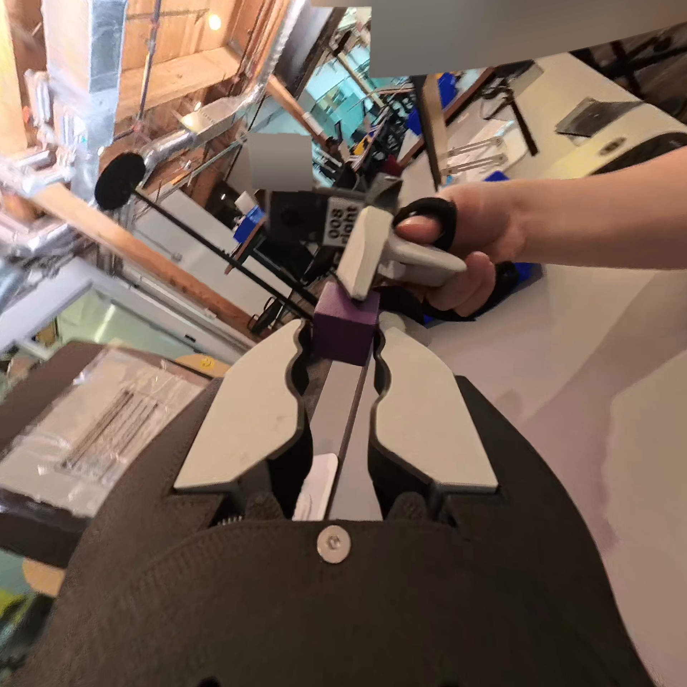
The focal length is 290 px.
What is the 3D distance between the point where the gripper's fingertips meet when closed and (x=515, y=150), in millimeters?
977

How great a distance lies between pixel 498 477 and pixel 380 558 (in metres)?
0.03

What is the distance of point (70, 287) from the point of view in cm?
336.6

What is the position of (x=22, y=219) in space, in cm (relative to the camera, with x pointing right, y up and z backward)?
(-301.5, 116.4, -270.6)

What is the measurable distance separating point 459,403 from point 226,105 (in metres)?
6.36

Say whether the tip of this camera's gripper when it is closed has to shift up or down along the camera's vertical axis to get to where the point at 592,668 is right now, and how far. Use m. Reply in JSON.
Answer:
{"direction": "down", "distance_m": 0.051}

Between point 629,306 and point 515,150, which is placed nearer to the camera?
point 629,306

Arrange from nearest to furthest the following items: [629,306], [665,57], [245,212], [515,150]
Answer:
1. [629,306]
2. [515,150]
3. [665,57]
4. [245,212]

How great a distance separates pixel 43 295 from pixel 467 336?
4468 mm

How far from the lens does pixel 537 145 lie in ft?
2.40

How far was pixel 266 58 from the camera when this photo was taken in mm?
4782

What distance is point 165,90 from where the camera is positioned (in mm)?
3724

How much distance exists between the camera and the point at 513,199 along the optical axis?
0.743ft

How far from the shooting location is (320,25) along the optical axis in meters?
4.76

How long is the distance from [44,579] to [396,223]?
0.52 meters

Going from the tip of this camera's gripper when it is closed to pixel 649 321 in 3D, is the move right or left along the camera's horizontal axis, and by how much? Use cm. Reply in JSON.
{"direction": "right", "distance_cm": 31.6}

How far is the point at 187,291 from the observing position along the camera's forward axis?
291.2 cm

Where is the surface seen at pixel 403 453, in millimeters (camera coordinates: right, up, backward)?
(14, -27, -69)

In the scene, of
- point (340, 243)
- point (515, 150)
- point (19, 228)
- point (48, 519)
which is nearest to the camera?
point (340, 243)

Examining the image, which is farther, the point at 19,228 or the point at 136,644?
the point at 19,228

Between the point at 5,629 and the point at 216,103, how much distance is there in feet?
25.33

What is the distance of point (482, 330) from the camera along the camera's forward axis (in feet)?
1.54

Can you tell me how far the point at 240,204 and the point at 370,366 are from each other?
85.58 inches

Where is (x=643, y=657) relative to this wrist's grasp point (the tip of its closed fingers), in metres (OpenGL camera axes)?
(0.198, -0.214, -0.045)

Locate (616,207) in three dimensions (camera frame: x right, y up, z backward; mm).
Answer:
(217, 108, -229)

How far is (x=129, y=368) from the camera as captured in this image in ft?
1.51

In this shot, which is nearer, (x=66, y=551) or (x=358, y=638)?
(x=358, y=638)
